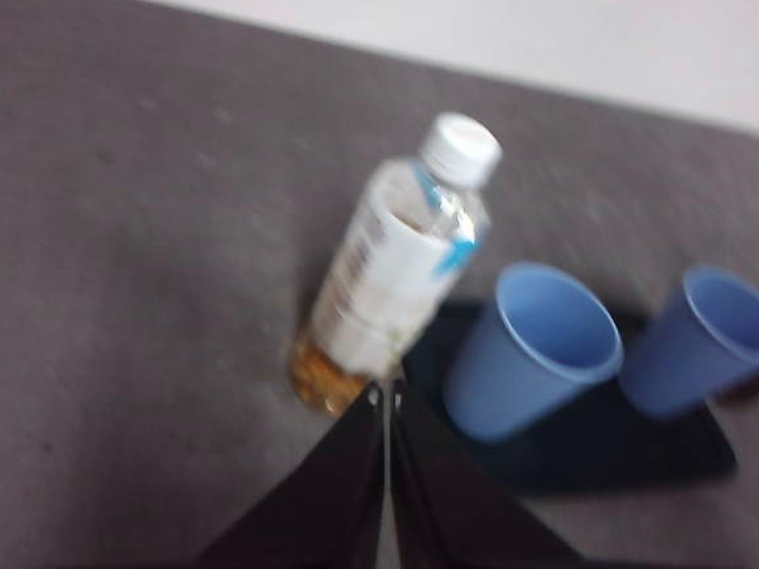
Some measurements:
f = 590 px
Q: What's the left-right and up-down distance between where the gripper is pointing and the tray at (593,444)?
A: right 6.0 in / down 8.4 in
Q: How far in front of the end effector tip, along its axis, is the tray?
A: 10.2 in
